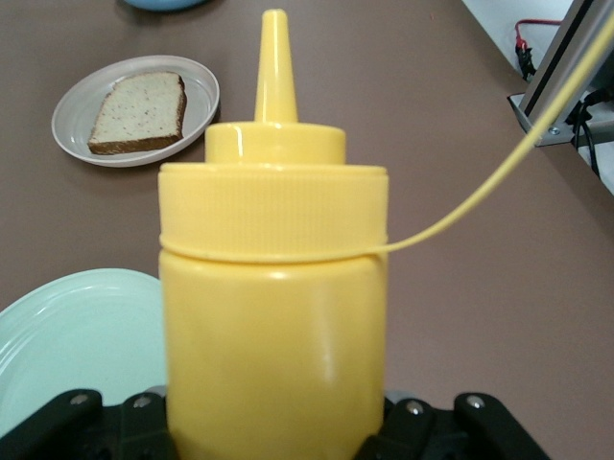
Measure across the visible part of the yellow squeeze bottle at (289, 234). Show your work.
True size ≈ 5.5 cm
Edges: (161, 234), (386, 234)
Size in the image = 386 - 161 = 225 px
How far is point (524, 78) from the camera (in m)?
0.479
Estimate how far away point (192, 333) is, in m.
0.084
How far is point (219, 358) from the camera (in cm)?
8.2
